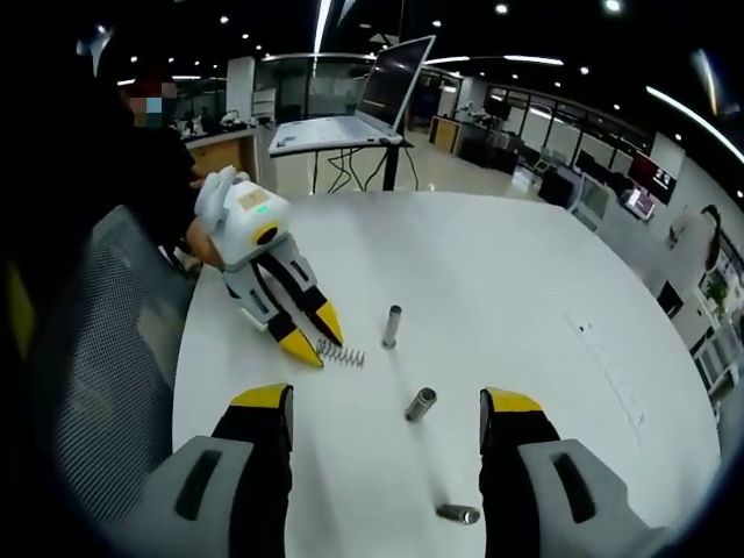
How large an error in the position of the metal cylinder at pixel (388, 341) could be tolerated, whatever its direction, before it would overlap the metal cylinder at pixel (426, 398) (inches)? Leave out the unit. 3
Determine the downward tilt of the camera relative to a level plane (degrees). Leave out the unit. 42
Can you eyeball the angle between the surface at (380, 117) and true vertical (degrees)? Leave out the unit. 14
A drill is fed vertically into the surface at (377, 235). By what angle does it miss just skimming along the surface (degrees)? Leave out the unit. 90
